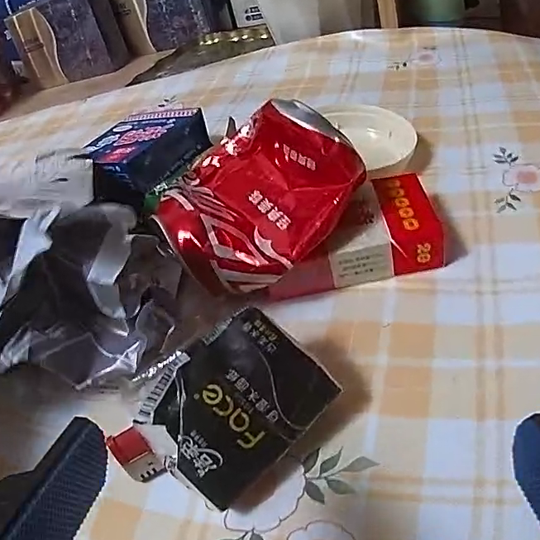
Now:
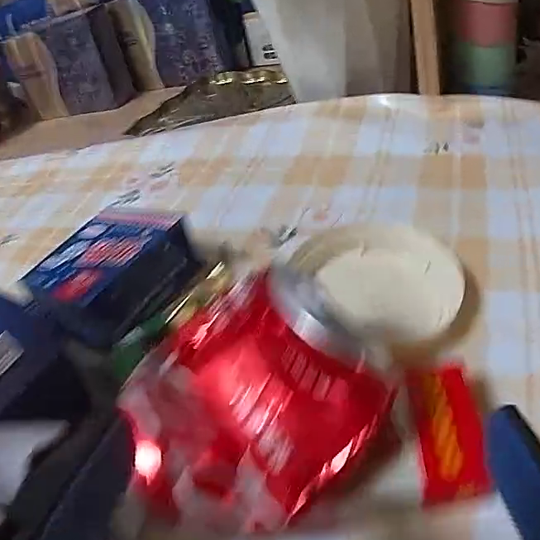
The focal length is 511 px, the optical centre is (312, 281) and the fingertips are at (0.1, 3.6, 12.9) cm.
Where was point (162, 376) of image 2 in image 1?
[191, 188]
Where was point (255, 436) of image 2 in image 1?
[264, 212]
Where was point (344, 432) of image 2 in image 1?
[328, 196]
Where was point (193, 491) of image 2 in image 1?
[220, 243]
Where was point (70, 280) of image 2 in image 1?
[111, 153]
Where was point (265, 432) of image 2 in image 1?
[272, 209]
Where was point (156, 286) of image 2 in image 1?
[177, 162]
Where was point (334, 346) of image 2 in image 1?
[324, 128]
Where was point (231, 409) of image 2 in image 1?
[245, 199]
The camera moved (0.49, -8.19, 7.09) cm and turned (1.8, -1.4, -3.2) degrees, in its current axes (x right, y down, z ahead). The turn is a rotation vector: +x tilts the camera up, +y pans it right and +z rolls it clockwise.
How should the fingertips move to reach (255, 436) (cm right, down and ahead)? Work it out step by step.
In image 1: (264, 212)
Lens distortion: small
Corrected for the turn = (264, 212) rotated by (-1.8, 1.4, 3.2) degrees = (280, 226)
Parallax in y = 226 - 436 = -210 px
Pixels from centre = 226 - 281 = -55 px
Depth = (focal length · move down - pixels from centre · move ahead) / parallax = (511 · (-8.19) - (-55) · 7.09) / (-210) = (-4185.09 - (-389.95)) / (-210) = -3795.14 / (-210) = 18.1 cm
Right of the camera ≈ -2.1 cm
Down from the camera ≈ 5.7 cm
From the fingertips = (right, down, depth) - fingertips = (-2.1, 5.7, 18.1) - (0.1, 3.6, 12.9) = (-2.2, 2.1, 5.2) cm
Is that point where the fingertips would close? no
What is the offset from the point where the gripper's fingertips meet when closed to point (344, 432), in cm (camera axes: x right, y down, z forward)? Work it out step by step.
In image 1: (328, 196)
Lens distortion: small
Corrected for the turn = (328, 196) rotated by (-1.8, 1.4, 3.2) degrees = (345, 214)
Parallax in y = 214 - 432 = -218 px
Pixels from centre = 214 - 281 = -67 px
Depth = (focal length · move down - pixels from centre · move ahead) / parallax = (511 · (-8.19) - (-67) · 7.09) / (-218) = (-4185.09 - (-475.03)) / (-218) = -3710.06 / (-218) = 17.0 cm
Right of the camera ≈ 1.1 cm
Down from the camera ≈ 5.3 cm
From the fingertips = (right, down, depth) - fingertips = (1.1, 5.3, 17.0) - (0.1, 3.6, 12.9) = (1.0, 1.7, 4.1) cm
Is that point where the fingertips would close? no
